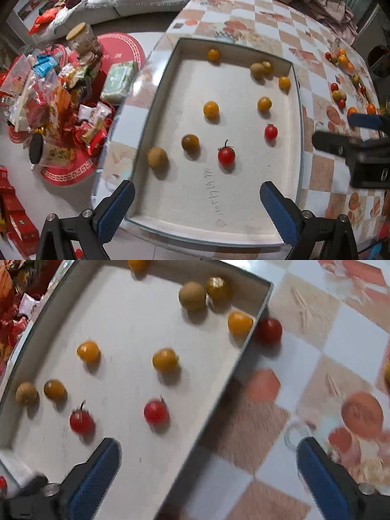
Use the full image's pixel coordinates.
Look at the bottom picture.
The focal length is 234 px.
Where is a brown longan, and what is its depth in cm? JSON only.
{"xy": [192, 296], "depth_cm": 19.9}
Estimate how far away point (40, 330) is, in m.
0.209
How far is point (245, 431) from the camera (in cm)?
19.5
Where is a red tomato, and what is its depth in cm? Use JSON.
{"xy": [269, 330], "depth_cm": 19.0}
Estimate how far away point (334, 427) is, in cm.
18.6
